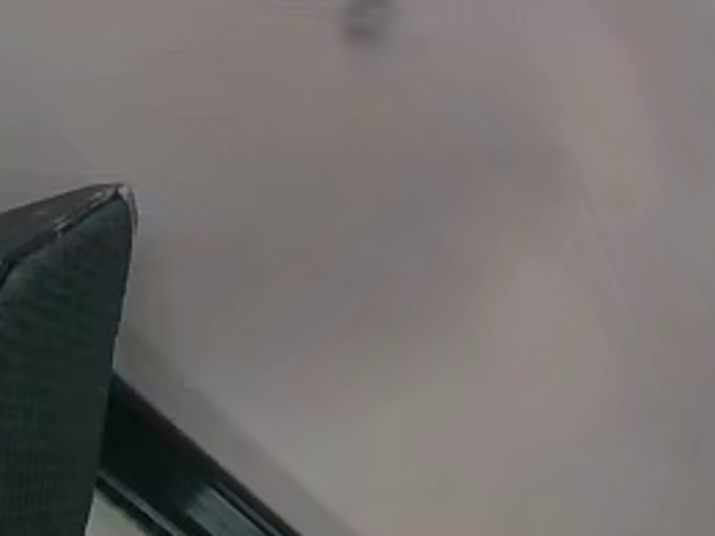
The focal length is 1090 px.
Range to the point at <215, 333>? roughly 114 millimeters
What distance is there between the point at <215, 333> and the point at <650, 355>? roughly 49 millimeters
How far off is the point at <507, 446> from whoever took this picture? roughly 125 millimeters
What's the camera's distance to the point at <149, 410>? roughly 113 millimeters
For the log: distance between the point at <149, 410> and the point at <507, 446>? roughly 40 millimeters
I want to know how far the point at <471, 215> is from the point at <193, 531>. roughly 44 millimeters
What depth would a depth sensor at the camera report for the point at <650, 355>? roughly 124 millimeters
